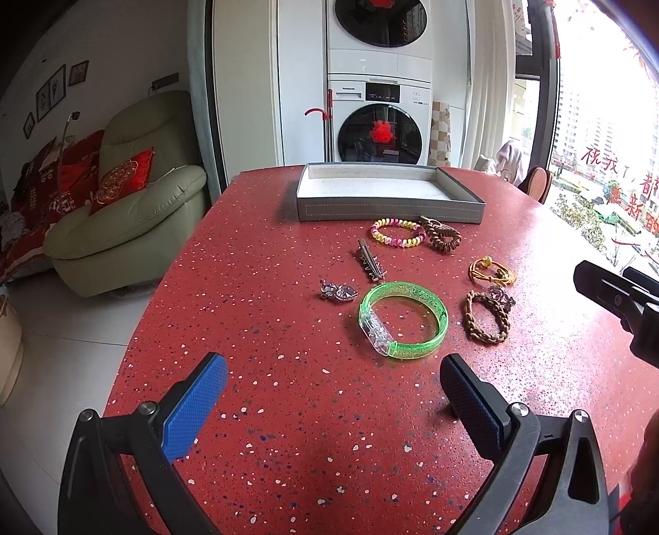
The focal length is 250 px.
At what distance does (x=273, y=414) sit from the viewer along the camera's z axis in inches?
5.91

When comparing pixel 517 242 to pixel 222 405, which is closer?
pixel 222 405

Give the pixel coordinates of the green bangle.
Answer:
(403, 319)

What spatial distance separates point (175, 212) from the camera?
0.830 metres

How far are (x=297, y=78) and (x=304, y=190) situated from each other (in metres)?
1.134

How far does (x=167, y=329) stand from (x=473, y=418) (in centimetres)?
25.0

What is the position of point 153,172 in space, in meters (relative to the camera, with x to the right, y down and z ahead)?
(-1.014, -0.618, 1.081)

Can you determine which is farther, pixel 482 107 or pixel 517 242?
pixel 482 107

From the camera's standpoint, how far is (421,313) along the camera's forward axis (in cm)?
21.7

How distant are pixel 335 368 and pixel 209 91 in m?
1.234

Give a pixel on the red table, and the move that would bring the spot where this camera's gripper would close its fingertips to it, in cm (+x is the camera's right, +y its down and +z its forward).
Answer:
(288,453), offset (-2.7, 7.1, -0.1)

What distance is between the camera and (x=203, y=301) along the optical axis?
237 millimetres

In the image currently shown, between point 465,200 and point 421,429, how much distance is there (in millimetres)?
396

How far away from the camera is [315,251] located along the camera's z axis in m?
0.296

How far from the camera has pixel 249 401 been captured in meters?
0.157

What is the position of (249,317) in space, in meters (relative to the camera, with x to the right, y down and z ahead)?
(-0.075, 0.032, 0.219)

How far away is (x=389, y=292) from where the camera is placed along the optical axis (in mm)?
229

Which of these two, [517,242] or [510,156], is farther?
[510,156]

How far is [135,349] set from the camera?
0.184 metres
